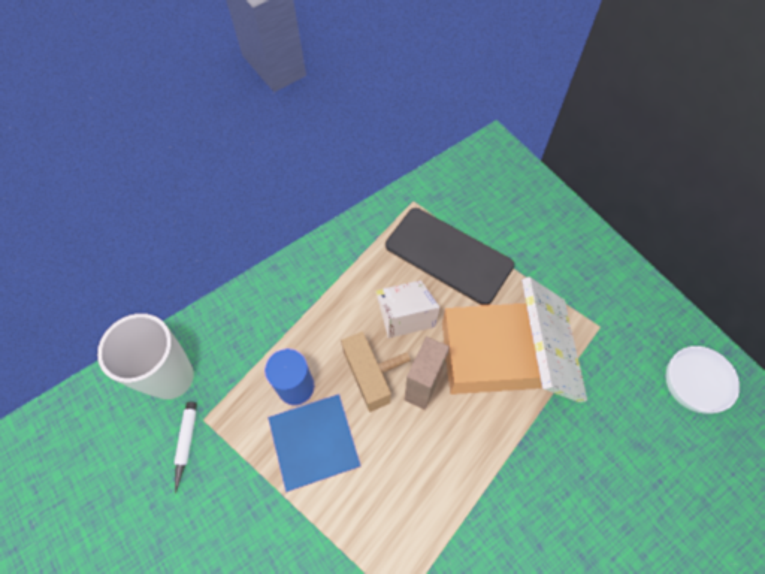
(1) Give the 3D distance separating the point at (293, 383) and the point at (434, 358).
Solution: approximately 14.0 cm
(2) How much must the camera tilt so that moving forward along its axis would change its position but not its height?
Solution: approximately 64 degrees
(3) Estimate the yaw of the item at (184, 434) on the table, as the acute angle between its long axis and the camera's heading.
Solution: approximately 3 degrees
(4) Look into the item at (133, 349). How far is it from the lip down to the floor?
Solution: approximately 9.6 cm
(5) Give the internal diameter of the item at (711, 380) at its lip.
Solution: approximately 6.9 cm
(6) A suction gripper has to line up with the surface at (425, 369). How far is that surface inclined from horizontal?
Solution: approximately 0 degrees
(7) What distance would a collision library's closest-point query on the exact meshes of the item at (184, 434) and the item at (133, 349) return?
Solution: approximately 1.3 cm
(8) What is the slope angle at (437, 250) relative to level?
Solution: approximately 0 degrees
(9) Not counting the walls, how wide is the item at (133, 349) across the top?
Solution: approximately 6.2 cm
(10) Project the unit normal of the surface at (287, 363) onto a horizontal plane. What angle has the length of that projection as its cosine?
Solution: approximately 90 degrees
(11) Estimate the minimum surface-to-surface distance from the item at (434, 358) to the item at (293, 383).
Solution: approximately 9.9 cm
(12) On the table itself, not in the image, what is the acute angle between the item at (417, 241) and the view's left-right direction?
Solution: approximately 34 degrees
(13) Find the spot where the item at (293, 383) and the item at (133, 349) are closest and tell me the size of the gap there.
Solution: approximately 8.7 cm
